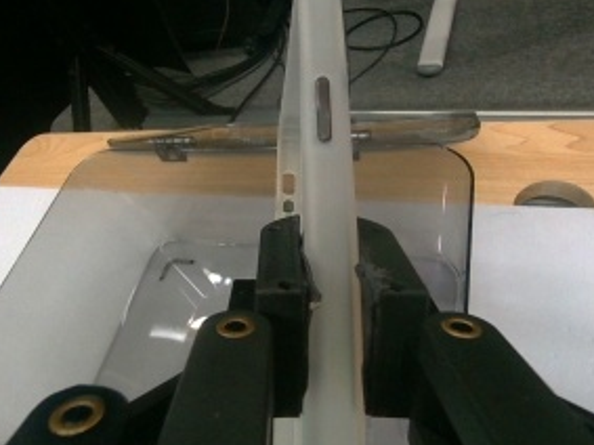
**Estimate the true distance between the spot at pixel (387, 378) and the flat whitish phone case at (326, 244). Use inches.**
Around 1.1 in

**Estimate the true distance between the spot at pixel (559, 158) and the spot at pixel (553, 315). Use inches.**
Around 5.4 in

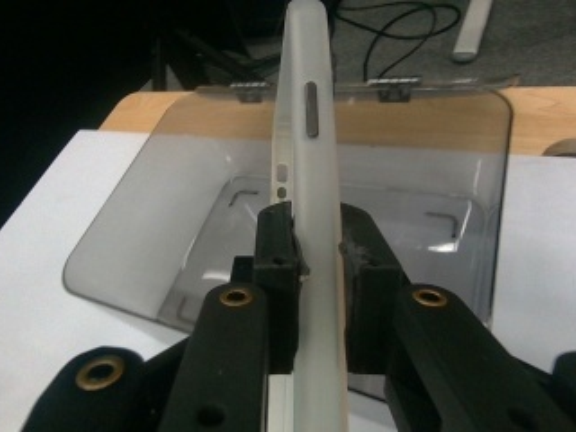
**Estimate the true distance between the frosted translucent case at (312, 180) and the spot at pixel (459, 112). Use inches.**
Around 6.9 in

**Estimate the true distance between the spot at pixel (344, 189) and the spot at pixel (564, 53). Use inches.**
Around 50.0 in

